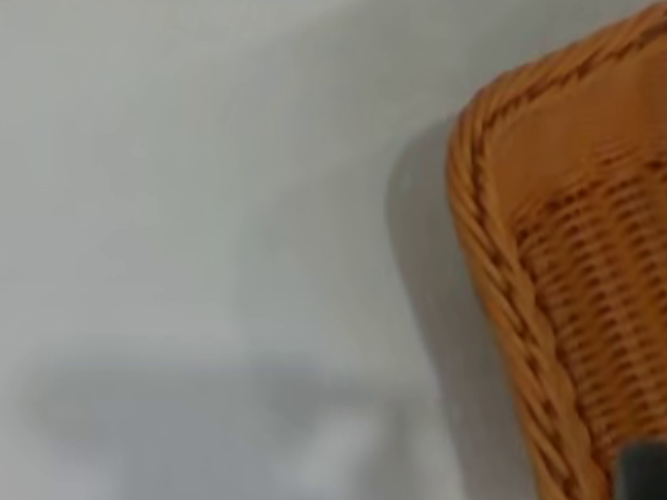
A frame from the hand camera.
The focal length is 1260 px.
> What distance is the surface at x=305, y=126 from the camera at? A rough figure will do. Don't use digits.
forty-five centimetres
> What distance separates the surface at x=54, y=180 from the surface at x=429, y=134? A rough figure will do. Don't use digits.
thirteen centimetres
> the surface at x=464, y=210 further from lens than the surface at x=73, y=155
no
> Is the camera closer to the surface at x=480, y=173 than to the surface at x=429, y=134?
yes
